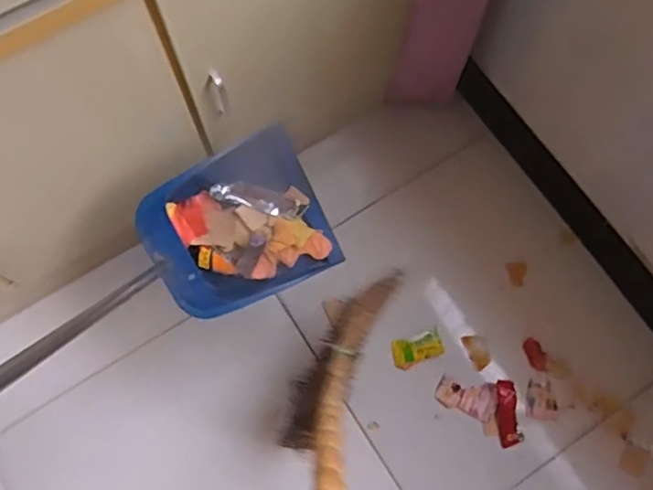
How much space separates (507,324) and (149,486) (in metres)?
0.78

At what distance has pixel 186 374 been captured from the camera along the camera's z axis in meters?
1.22

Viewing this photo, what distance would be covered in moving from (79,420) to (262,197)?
0.62 metres

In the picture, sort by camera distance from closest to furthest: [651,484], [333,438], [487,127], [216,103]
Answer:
1. [333,438]
2. [216,103]
3. [651,484]
4. [487,127]

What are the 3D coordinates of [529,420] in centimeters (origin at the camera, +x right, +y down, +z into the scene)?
(39.4, 33.9, 117.3)

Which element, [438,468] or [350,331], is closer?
[350,331]

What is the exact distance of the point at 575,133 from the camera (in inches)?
48.36

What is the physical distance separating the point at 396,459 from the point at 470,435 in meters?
0.15

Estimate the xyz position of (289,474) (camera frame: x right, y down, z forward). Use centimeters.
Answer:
(-7.2, 44.6, 117.6)

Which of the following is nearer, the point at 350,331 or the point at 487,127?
the point at 350,331

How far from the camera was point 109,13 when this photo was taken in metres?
0.68

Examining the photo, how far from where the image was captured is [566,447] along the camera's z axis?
1165 millimetres

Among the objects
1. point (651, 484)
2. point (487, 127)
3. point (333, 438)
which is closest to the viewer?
point (333, 438)

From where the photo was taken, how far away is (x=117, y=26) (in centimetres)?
69.9

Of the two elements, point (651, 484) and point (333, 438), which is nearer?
point (333, 438)

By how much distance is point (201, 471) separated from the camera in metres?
1.19

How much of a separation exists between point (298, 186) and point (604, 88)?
652mm

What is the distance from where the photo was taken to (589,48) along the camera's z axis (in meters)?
1.17

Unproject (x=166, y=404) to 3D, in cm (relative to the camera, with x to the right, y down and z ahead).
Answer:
(-31.9, 31.9, 121.1)

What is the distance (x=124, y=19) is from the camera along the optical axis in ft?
2.28

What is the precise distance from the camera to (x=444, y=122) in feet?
4.66

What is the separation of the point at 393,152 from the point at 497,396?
0.64 meters

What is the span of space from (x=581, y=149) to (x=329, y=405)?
2.518ft
